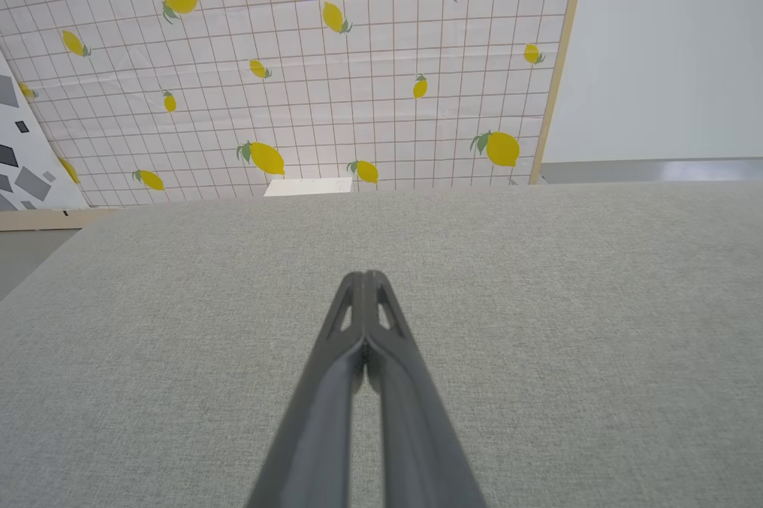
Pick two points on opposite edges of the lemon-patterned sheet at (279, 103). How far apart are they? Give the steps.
Physical size ≈ 127.3 cm
Edges: (30, 103), (547, 103)
Size in the image = 547 − 30 = 517 px
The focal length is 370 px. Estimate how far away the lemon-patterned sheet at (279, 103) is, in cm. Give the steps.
Depth = focal length × physical size ÷ size in the image = 370 × 127.3 ÷ 517 = 91.1 cm
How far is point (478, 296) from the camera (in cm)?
28.1
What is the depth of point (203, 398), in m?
0.237
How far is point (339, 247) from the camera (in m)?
0.348
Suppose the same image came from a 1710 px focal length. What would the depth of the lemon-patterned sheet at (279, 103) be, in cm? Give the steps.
Depth = focal length × physical size ÷ size in the image = 1710 × 127.3 ÷ 517 = 421.1 cm
